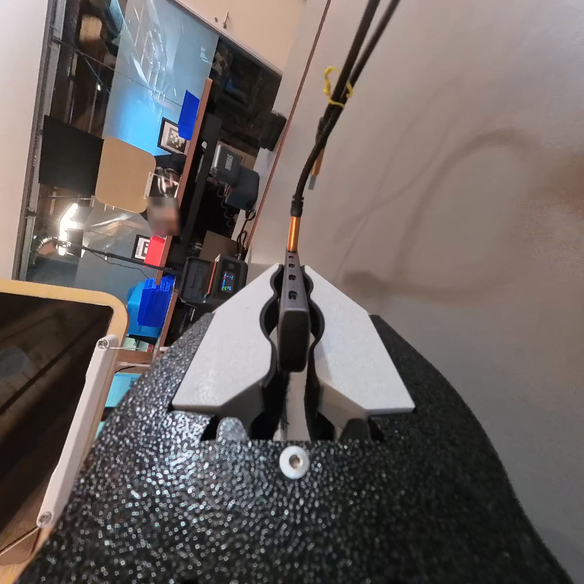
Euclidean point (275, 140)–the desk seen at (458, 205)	40 cm.
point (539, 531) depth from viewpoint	7 cm.
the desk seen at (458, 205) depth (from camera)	12 cm.
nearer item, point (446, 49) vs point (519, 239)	Point (519, 239).
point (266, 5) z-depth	306 cm.
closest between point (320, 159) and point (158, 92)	Point (320, 159).
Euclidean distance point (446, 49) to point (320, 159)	10 cm.
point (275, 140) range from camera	43 cm.
